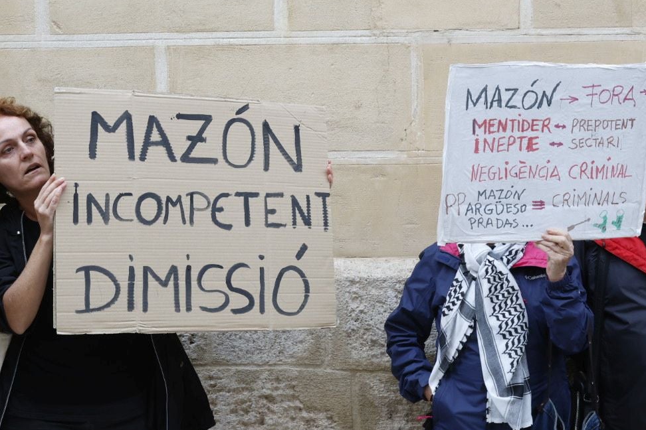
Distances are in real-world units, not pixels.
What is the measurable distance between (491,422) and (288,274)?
81 centimetres

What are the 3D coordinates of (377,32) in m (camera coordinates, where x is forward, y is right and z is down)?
(3.97, 0.21, -0.69)

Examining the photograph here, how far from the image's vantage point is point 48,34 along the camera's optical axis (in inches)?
153

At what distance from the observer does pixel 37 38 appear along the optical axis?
389cm

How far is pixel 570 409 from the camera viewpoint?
11.7 ft

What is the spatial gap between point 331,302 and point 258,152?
1.66ft

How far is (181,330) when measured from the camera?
3063 millimetres

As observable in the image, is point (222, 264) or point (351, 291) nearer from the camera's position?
point (222, 264)

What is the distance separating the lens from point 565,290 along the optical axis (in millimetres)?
3247

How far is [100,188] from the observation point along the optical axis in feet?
9.79

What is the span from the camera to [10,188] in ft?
10.5

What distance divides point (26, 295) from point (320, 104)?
1.49 meters

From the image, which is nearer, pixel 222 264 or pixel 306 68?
pixel 222 264

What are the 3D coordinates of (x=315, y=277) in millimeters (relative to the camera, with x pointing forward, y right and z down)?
(3175, -24, 190)

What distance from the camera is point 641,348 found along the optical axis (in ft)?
11.3

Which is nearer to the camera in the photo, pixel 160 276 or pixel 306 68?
pixel 160 276

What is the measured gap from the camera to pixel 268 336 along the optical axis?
4.05m

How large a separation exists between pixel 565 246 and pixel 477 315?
1.32 feet

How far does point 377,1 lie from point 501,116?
1.03m

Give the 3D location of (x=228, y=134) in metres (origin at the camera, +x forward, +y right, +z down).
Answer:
(3.10, -0.28, -0.24)

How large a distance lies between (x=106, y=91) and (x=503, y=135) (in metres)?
1.18
